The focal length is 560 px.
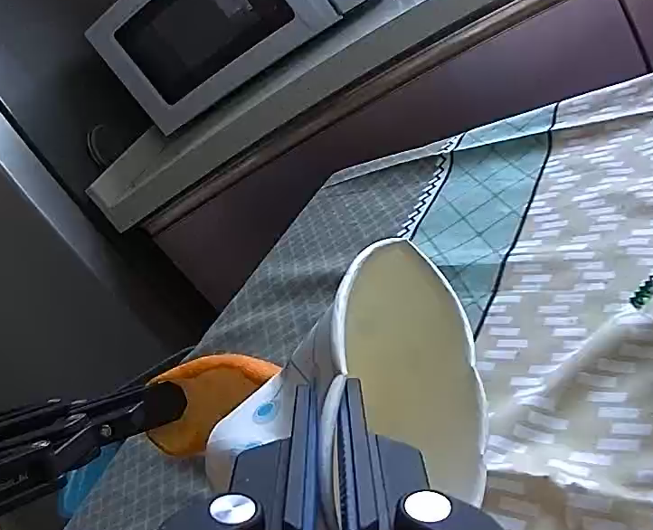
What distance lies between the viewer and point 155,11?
0.797 metres

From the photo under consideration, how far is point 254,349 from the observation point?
37.7 cm

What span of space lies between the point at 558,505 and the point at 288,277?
0.287m

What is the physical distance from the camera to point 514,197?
0.328 meters

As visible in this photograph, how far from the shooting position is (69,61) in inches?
33.95

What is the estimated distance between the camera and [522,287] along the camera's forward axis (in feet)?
0.872

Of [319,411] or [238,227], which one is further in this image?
[238,227]

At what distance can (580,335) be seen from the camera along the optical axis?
22.0 centimetres

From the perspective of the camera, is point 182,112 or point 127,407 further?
point 182,112

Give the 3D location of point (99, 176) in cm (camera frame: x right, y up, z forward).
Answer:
(-34.5, 13.4, 78.7)

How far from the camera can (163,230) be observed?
0.789 meters

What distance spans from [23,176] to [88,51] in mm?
379

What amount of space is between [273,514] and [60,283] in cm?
76.5

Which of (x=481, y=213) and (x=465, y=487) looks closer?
(x=465, y=487)

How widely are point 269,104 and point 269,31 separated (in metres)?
0.205

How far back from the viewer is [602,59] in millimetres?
582

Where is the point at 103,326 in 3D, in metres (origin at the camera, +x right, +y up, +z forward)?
(-0.334, -0.093, 0.783)

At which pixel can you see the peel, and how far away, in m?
(219,375), 0.222 m
